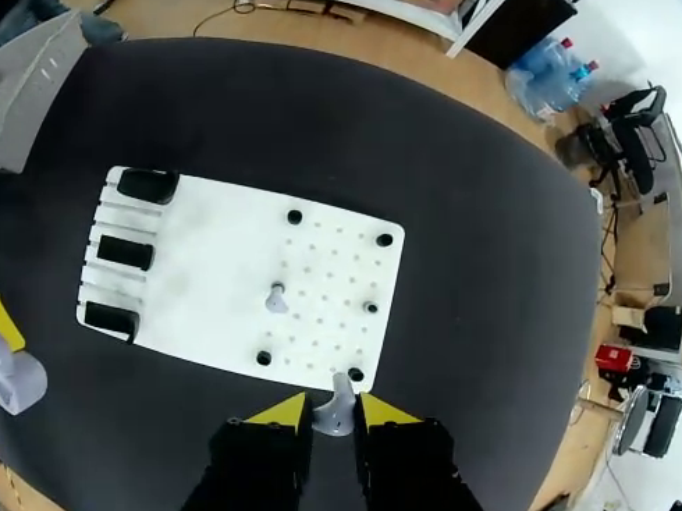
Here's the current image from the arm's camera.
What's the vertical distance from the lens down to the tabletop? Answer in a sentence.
It's 25.1 cm up.
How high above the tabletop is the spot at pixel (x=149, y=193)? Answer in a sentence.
Its height is 2.9 cm.
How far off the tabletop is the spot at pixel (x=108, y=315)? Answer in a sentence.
It's 2.5 cm up.
